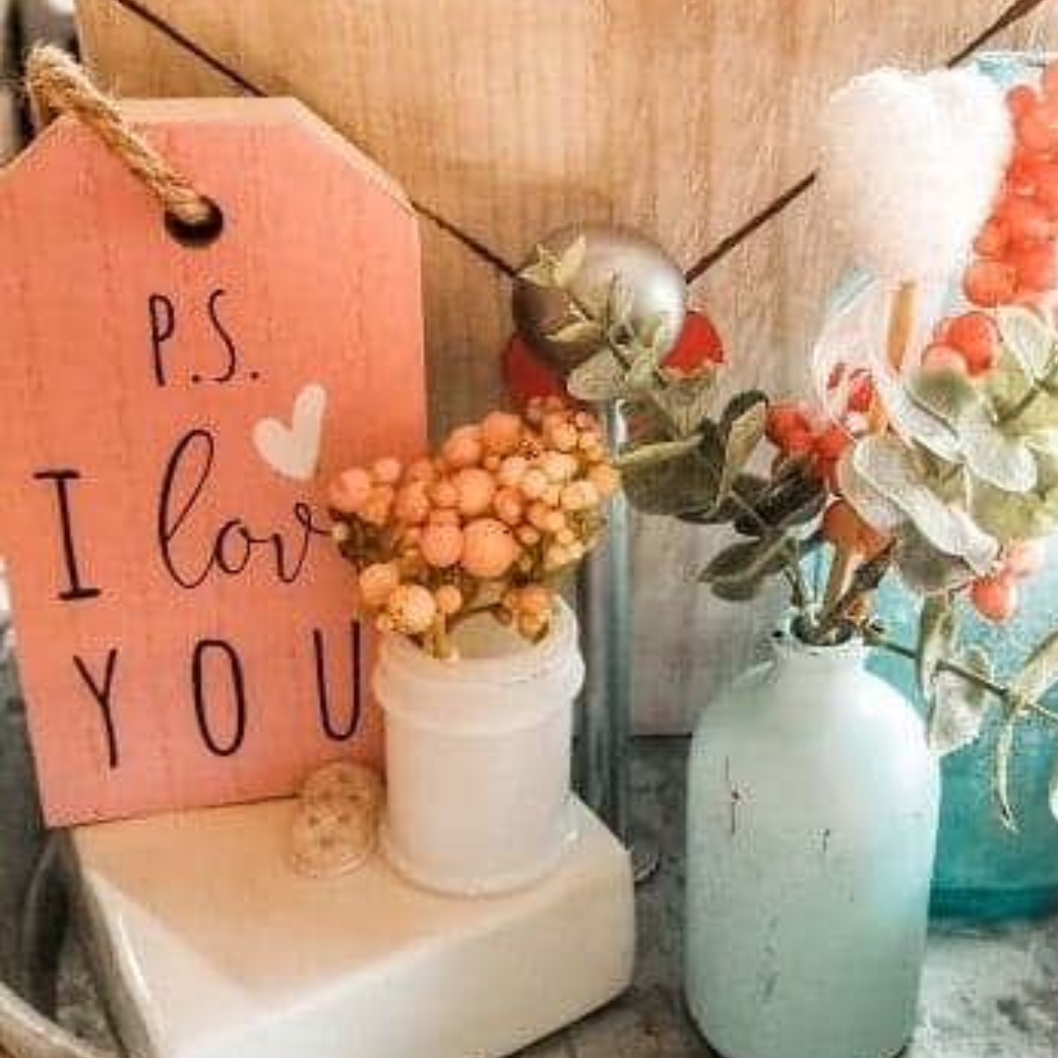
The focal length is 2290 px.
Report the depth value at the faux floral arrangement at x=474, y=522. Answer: Depth: 435 millimeters.
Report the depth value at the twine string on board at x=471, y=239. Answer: Depth: 516 millimeters.
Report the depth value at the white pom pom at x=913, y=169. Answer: Depth: 390 millimeters.
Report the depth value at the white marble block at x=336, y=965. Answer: Depth: 451 millimeters.
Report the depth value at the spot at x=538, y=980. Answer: Depth: 472 millimeters.
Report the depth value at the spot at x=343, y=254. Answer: Depth: 467 millimeters.
